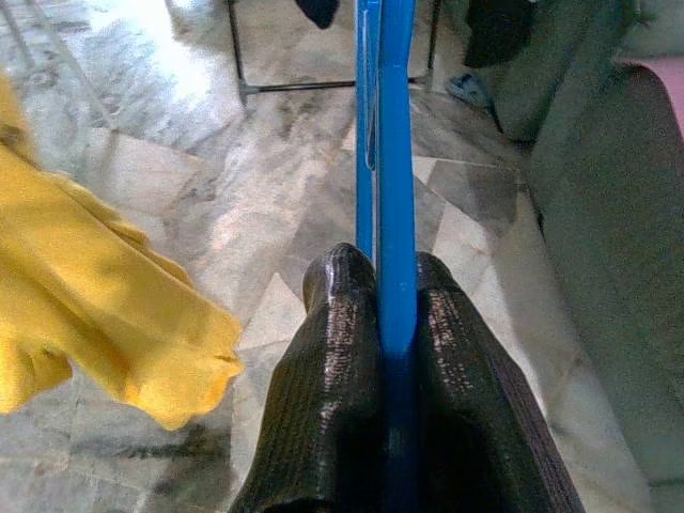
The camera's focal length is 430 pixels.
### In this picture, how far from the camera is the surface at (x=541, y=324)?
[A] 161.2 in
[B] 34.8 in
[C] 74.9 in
B

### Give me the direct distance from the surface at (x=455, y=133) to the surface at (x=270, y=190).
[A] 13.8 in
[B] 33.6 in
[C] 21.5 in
C

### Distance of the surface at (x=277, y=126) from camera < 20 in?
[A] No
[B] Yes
A

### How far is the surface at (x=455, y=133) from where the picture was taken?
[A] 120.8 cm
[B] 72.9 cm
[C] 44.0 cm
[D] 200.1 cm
A

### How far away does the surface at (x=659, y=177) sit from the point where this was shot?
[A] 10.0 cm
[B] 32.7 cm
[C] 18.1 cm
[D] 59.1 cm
D

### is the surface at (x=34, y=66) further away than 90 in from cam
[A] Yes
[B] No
B

